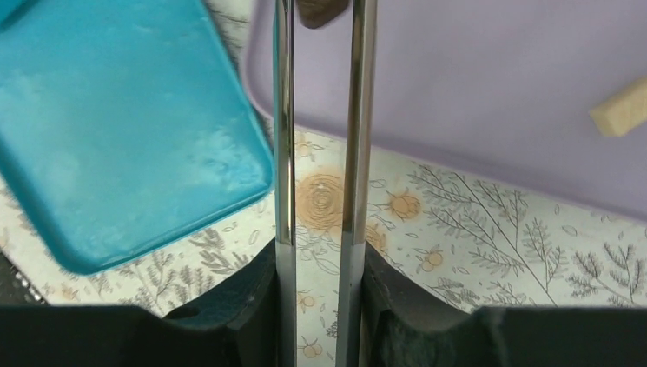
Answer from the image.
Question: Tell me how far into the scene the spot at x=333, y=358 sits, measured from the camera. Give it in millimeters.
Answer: 287 millimeters from the camera.

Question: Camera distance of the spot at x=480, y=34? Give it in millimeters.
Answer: That's 229 millimeters.

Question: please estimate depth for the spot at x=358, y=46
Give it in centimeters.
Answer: It's roughly 9.5 centimeters from the lens.

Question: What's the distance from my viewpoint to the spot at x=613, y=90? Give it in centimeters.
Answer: The camera is 23.0 centimeters from the spot at x=613, y=90.

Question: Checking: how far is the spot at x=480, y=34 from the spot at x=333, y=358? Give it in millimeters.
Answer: 250 millimeters or so.

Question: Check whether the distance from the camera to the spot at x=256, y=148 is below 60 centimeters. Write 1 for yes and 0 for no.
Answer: 1

